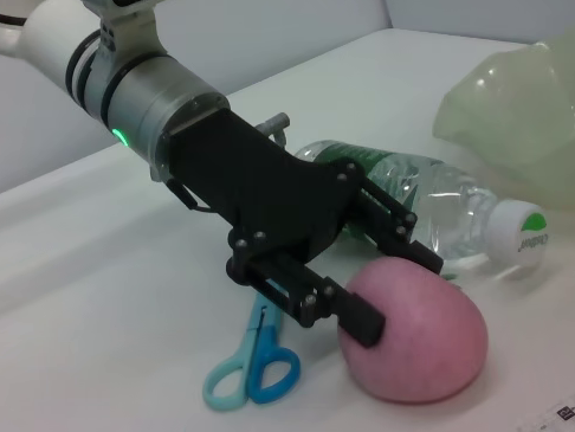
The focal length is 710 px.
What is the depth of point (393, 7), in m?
0.913
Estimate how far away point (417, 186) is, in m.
0.402
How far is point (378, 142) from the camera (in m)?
0.607
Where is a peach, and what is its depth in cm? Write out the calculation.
Position in the image: (415, 331)
Edges: (401, 402), (427, 270)
Size in pixels = sqrt((427 - 401)^2 + (402 - 270)^2) = 135 px
True size ≈ 5.9 cm
Distance from the camera = focal length * true size / size in pixels = 710 * 5.9 / 135 = 31.0 cm
